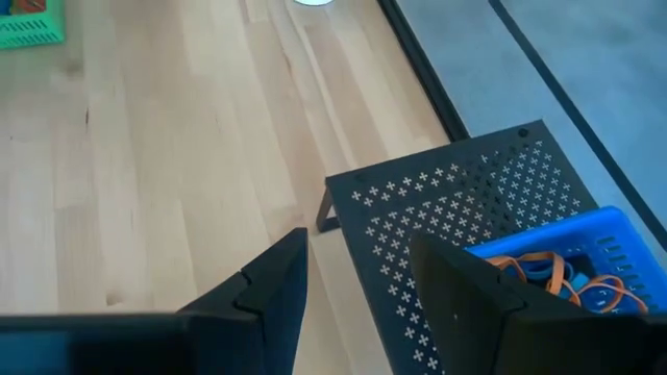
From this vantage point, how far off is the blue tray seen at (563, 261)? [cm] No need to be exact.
24 centimeters
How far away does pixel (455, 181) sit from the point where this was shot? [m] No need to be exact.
0.30 meters
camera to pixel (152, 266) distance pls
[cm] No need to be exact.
39 centimeters
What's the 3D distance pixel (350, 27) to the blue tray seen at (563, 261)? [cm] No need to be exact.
47 centimeters
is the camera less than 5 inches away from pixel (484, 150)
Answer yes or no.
no
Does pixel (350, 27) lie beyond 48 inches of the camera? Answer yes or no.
no
